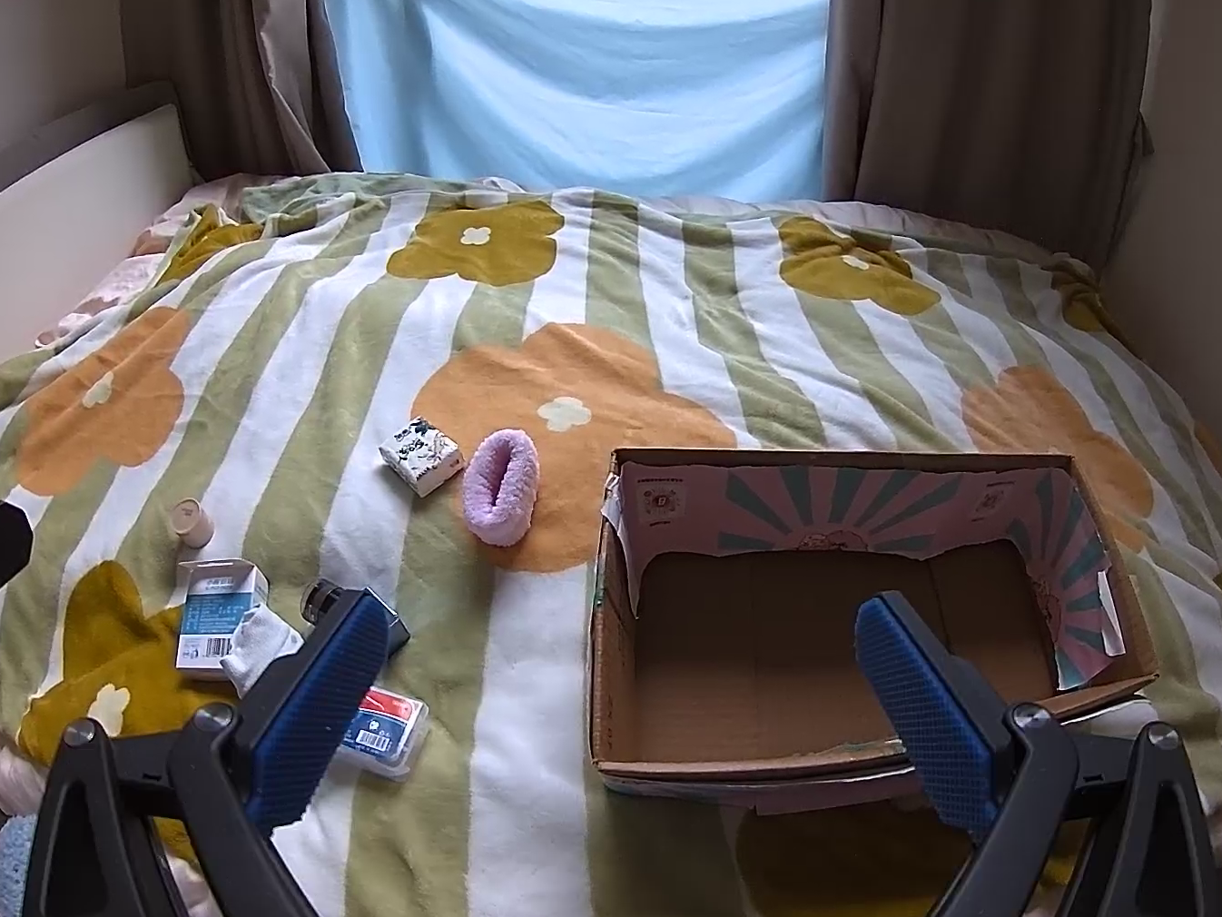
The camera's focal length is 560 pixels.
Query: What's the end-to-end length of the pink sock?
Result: 8.2 centimetres
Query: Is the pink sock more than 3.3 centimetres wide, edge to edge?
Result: yes
